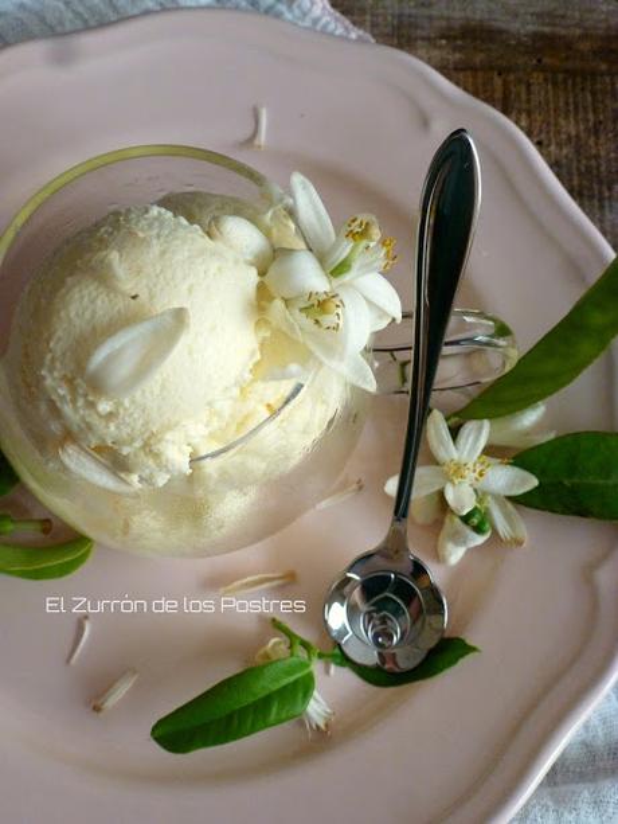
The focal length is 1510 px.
The distance between the lens and the scoop of ice cream at column 140, row 330 is 0.312 m.
The depth of the scattered white petal at column 136, row 352 is 0.313 m.
Out of the green leaf at column 239, row 706 and the spot at pixel column 281, row 93, closest to the camera is the green leaf at column 239, row 706.
